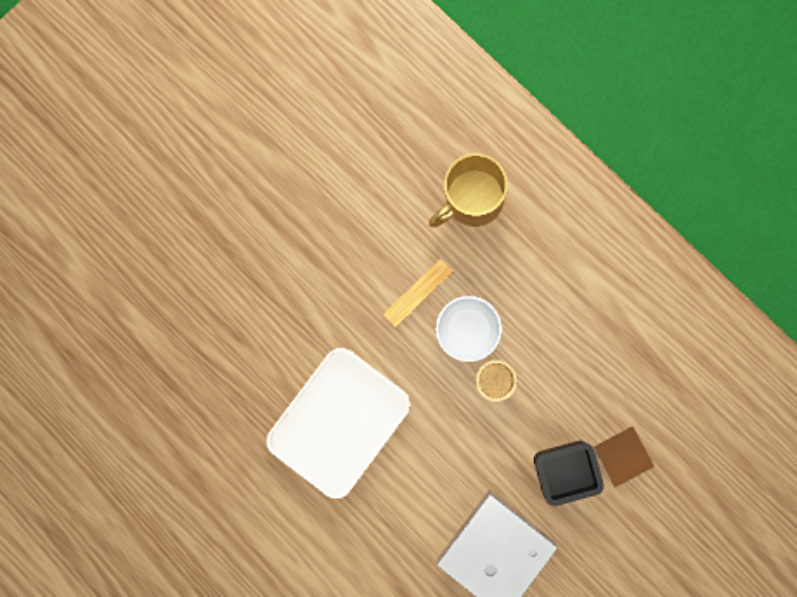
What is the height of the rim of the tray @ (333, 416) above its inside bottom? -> Around 1.8 centimeters.
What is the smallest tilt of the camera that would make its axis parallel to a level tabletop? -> Around 83°.
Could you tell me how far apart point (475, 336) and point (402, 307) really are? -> Around 10.6 centimeters.
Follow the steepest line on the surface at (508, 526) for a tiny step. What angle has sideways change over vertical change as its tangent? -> Around 89°.
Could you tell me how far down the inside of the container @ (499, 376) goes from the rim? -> Around 2.9 centimeters.
